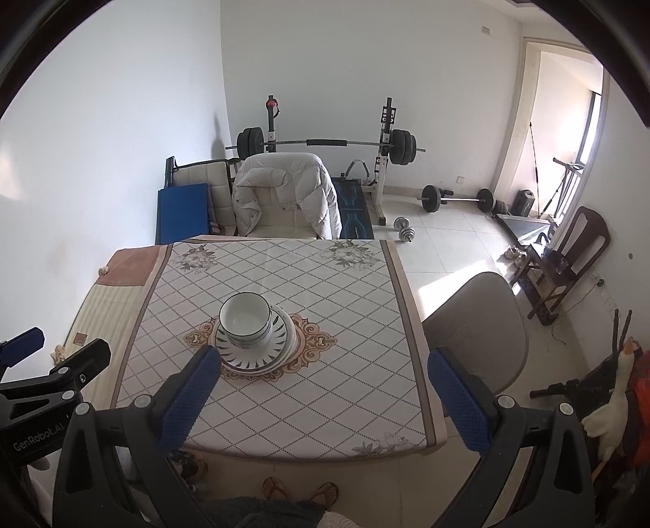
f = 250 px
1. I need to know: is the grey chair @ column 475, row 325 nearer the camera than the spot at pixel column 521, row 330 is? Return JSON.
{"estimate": false}
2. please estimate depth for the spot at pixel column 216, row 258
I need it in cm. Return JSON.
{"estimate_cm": 74.8}
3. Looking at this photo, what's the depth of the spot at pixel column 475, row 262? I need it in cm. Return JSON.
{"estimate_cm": 177.6}
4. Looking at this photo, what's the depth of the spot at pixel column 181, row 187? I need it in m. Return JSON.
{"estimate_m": 1.105}
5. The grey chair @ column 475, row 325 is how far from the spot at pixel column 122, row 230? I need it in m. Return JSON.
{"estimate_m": 1.379}
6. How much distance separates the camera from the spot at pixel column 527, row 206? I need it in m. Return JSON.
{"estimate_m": 2.157}
